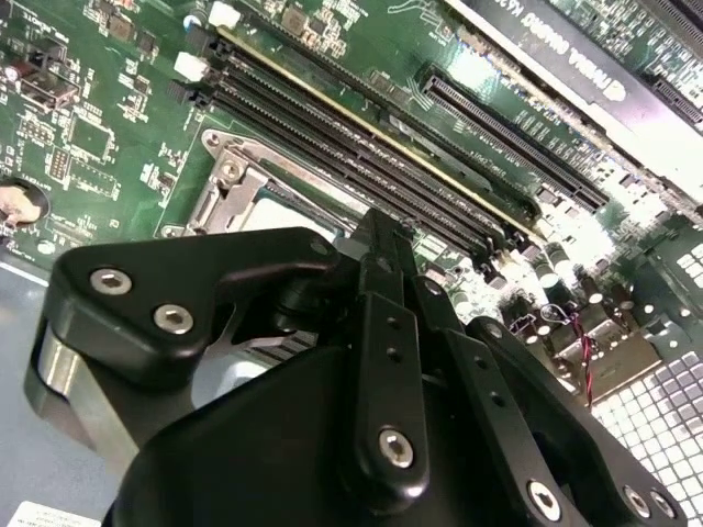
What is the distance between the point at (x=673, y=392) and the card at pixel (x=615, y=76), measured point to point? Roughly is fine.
6 in
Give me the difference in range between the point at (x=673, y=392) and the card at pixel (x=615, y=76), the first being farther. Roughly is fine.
3 in
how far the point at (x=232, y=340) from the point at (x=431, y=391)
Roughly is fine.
2 in
